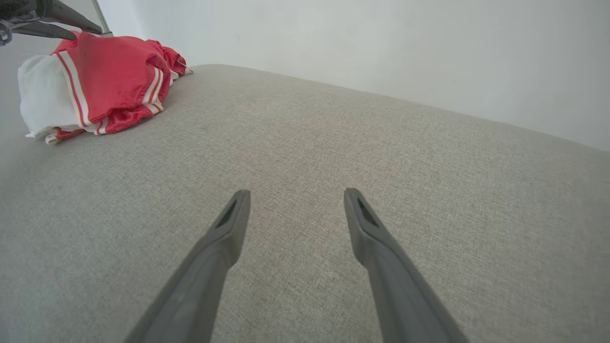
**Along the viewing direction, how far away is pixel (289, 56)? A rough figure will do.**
63cm

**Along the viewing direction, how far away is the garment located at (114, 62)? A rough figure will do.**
28cm

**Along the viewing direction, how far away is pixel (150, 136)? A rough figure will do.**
27cm

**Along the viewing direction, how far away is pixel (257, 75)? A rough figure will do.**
42cm

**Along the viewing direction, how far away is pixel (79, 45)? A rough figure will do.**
28cm

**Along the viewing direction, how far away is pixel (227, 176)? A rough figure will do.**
21cm

